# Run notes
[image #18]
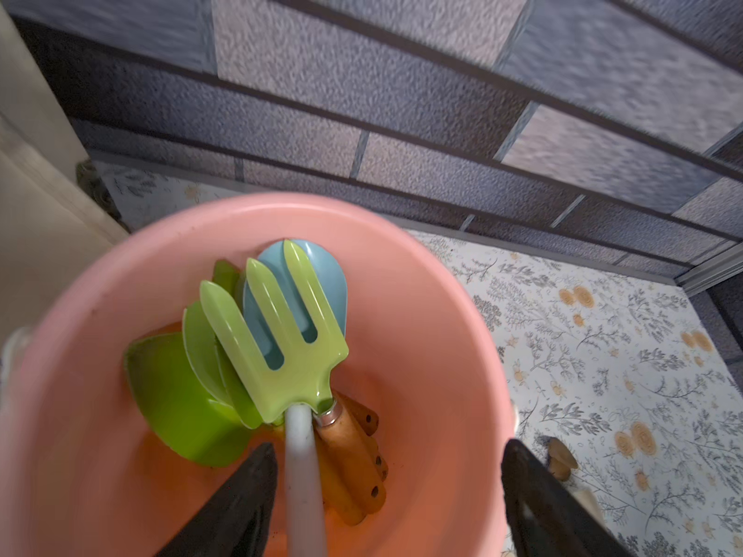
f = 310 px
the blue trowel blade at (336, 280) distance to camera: 20.9 centimetres
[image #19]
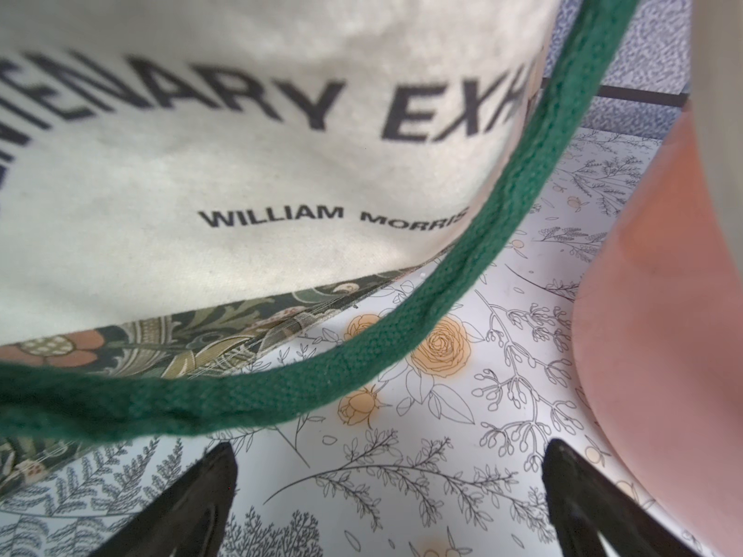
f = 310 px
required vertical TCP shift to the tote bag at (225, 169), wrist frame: Up: 7.7 centimetres
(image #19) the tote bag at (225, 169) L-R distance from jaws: Left: 3.6 centimetres
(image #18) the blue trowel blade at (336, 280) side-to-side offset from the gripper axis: Left: 3.3 centimetres
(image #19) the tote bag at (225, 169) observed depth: 6.9 centimetres
